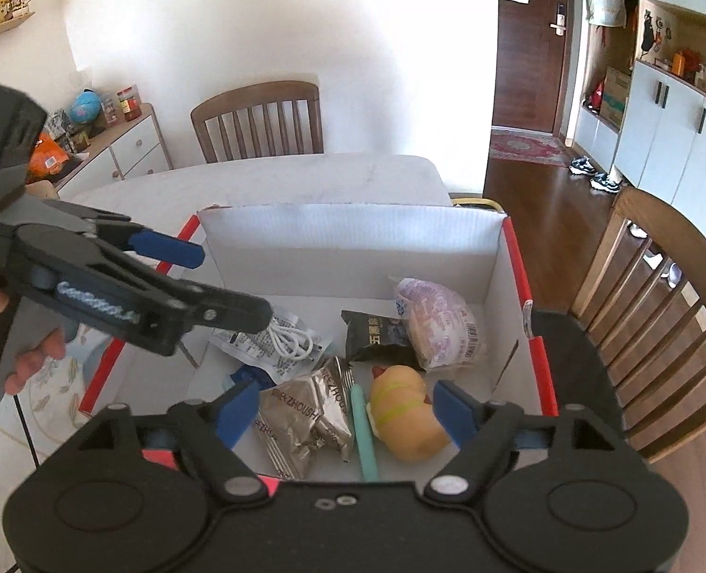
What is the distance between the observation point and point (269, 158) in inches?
23.78

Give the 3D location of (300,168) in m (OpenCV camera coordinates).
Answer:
(-0.087, -0.200, 0.563)

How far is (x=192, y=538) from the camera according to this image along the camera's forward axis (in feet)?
0.126

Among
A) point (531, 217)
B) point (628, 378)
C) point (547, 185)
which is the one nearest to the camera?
point (628, 378)

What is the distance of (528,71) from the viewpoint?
83.29 inches

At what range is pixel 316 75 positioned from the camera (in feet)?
3.365

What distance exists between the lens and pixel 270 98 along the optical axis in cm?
102.9

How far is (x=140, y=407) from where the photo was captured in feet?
0.705

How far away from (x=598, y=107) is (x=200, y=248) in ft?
8.966

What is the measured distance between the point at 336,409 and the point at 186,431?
0.549ft

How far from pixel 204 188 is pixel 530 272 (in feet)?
4.441

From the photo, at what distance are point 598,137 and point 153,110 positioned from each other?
8.775ft

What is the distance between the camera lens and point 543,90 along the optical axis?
220.4 cm

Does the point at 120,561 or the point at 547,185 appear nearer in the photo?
the point at 120,561

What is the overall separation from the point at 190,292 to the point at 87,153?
3.577ft

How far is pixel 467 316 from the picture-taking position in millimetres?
261

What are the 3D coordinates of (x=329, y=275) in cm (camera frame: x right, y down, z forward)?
(-2.2, -1.1, 32.9)

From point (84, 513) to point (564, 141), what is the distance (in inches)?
122.77

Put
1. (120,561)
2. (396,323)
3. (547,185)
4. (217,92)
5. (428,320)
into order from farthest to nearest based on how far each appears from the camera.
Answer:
(547,185) > (217,92) > (396,323) > (428,320) > (120,561)

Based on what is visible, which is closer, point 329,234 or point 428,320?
point 428,320

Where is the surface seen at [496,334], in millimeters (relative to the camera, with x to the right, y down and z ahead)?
(116, 38, 265)

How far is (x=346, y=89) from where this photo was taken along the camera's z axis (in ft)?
3.480
